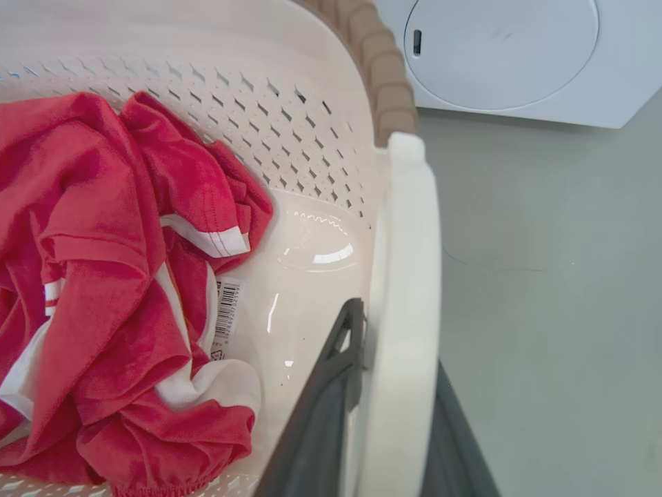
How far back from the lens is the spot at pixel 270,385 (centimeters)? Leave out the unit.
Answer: 20.4
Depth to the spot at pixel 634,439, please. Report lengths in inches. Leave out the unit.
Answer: 6.3
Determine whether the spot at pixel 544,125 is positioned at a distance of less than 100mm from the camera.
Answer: No
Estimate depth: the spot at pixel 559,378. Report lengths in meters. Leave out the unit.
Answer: 0.174
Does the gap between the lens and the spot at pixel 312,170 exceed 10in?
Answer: No
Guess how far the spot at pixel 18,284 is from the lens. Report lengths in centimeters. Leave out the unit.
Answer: 17.7
